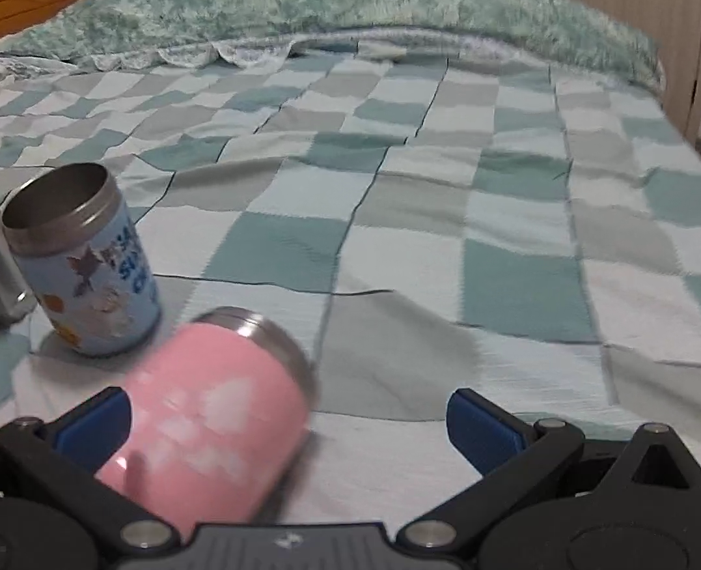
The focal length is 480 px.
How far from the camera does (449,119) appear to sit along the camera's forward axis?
0.641 meters

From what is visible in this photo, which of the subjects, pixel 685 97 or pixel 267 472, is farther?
pixel 685 97

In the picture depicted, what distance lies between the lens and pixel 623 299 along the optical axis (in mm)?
330

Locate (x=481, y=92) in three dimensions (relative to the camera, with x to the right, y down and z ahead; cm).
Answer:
(21.9, -30.8, 72.6)

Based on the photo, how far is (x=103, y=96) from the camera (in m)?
0.821

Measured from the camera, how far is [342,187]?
0.477m

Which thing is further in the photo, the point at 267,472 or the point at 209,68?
the point at 209,68

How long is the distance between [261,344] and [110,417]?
0.080 m

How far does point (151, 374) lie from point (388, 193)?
34.1 centimetres

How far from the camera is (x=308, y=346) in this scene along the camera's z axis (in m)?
0.303

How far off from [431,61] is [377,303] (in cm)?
68.8

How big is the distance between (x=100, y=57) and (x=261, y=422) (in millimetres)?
1134

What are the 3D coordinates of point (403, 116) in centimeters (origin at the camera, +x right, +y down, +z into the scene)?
(7.9, -23.5, 65.1)

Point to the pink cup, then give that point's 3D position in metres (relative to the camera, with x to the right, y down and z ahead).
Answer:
[218, 413], at (-0.045, 0.045, 0.159)

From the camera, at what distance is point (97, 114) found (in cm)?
72.2

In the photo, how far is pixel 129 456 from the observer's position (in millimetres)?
138

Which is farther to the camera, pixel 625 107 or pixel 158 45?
pixel 158 45

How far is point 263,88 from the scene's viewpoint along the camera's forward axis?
72.8 centimetres
